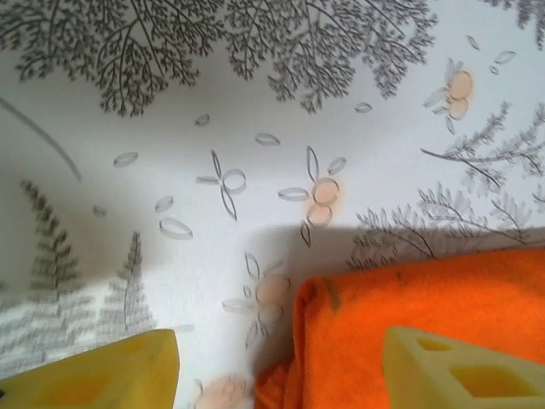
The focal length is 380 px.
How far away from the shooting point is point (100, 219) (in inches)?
3.83

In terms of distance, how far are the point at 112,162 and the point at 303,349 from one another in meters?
0.078

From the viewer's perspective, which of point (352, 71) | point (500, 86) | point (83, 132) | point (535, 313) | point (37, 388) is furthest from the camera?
point (535, 313)

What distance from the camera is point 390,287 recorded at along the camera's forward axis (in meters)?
0.130

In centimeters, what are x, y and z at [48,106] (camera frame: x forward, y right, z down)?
(8.4, -4.9, -2.2)

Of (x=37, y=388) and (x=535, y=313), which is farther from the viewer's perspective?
(x=535, y=313)

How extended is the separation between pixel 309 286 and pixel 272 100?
0.188 feet

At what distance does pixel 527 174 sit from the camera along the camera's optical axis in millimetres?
166

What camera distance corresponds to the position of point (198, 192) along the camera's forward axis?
4.16 inches

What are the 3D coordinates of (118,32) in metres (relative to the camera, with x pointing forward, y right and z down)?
(0.085, -0.034, -0.038)

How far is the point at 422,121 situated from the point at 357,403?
3.90 inches

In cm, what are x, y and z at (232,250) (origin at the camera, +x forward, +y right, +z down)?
(11.7, -1.2, 1.4)

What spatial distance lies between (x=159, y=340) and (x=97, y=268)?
0.031m

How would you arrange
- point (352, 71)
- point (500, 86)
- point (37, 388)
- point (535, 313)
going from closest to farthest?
1. point (37, 388)
2. point (352, 71)
3. point (500, 86)
4. point (535, 313)

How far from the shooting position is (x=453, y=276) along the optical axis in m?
0.145

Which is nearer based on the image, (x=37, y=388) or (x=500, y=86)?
(x=37, y=388)

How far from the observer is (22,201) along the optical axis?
8.8 cm

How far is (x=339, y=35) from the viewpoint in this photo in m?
0.107

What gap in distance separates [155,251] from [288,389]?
63mm

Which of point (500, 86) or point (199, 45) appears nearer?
point (199, 45)

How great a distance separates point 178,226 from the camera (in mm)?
107

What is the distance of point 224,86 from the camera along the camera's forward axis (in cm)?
9.9

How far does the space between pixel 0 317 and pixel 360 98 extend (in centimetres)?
11.5
